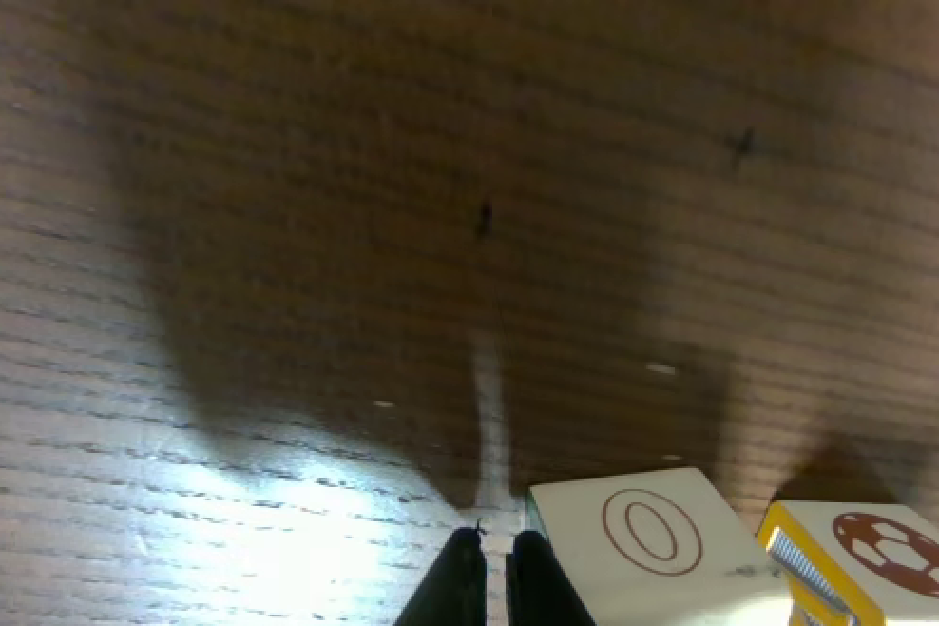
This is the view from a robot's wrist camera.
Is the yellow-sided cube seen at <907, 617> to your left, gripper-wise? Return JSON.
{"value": false}

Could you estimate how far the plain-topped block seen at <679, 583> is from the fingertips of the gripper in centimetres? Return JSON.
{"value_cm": 2.8}

